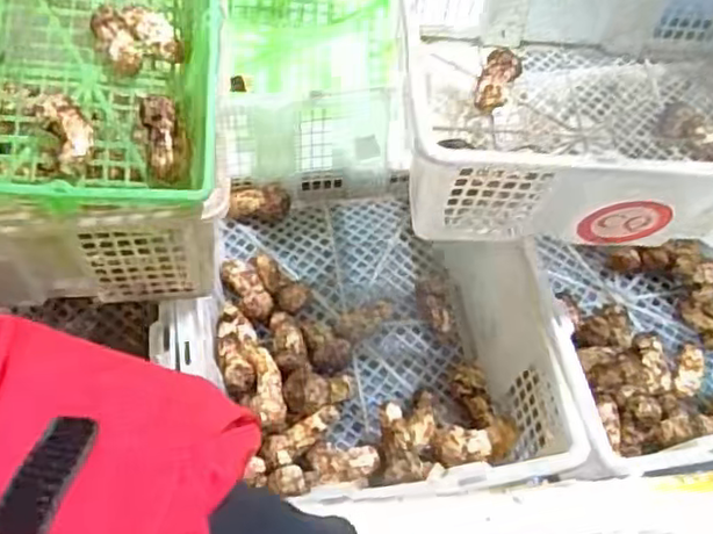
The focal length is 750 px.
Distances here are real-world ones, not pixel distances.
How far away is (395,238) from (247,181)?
203 mm

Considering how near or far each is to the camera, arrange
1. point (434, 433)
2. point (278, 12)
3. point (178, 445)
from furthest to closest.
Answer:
point (278, 12) → point (434, 433) → point (178, 445)

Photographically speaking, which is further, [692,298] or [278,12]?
[278,12]

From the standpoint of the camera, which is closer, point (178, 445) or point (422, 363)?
point (178, 445)

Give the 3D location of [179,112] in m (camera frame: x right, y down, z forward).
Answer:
(-0.155, -0.135, 0.659)

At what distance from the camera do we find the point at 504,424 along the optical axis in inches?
31.62

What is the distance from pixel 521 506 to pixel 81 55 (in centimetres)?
53.9

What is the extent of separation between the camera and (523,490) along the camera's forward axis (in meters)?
0.51

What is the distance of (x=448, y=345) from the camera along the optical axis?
882 mm

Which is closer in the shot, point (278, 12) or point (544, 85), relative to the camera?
point (544, 85)

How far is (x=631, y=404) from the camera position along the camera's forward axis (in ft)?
2.69

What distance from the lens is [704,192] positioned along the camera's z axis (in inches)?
26.71

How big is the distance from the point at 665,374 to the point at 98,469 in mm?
762

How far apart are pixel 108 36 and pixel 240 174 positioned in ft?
0.99

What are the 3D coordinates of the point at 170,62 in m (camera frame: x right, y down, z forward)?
(-0.174, -0.192, 0.706)

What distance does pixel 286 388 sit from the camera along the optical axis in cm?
76.8

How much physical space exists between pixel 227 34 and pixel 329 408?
1.794ft

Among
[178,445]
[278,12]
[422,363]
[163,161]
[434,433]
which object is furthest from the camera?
[278,12]

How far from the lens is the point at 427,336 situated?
35.00 inches

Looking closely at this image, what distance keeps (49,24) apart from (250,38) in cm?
38.3

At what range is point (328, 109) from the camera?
90.3 cm

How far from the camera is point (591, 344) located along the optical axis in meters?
0.88

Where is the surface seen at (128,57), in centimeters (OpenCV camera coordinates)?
(-20.6, -19.0, 68.3)
